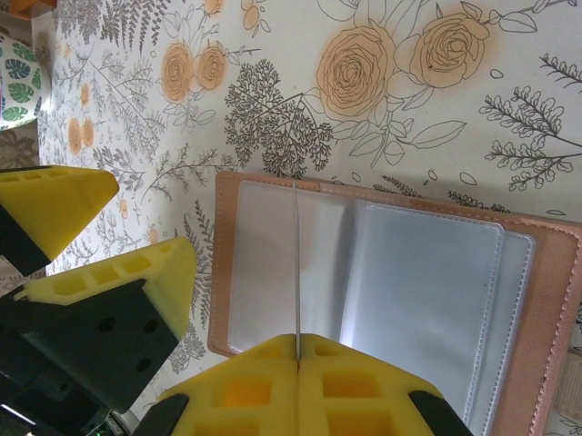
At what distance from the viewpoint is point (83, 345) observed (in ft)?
0.378

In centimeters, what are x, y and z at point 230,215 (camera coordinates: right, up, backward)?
(-3.8, 0.1, -21.7)

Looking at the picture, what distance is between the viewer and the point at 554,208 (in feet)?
0.375

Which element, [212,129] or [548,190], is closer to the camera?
[548,190]

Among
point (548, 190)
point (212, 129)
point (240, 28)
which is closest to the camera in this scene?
point (548, 190)

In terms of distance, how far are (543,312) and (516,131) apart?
62 millimetres

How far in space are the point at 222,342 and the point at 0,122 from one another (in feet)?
1.213

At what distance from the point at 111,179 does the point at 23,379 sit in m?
0.138

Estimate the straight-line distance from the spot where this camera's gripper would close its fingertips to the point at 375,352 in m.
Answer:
0.084

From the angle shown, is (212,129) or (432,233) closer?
(432,233)

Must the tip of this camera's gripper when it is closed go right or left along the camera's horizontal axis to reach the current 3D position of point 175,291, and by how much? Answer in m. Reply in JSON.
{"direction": "left", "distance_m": 0.048}

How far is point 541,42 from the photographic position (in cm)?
11.3

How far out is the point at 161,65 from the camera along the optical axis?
262 mm

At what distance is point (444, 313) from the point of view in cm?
14.1

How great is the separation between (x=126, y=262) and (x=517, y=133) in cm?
14.9

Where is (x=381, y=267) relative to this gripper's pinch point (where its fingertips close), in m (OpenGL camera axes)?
(0.038, 0.013, -0.064)

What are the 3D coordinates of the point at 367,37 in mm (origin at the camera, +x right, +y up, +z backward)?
(32, 78, -152)

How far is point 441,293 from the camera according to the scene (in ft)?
0.462

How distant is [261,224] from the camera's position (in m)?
0.196

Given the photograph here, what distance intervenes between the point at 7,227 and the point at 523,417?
0.257 metres

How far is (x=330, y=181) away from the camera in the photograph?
0.172 meters

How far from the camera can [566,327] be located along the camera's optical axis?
0.377 feet

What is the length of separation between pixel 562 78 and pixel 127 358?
0.175 metres

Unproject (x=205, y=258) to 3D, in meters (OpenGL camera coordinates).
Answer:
(-0.062, -0.028, -0.247)

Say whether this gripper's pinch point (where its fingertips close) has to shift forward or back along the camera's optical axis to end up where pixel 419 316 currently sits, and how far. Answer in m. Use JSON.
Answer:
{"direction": "forward", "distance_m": 0.054}

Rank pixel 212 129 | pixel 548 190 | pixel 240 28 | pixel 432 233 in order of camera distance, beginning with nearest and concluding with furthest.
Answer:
1. pixel 548 190
2. pixel 432 233
3. pixel 240 28
4. pixel 212 129
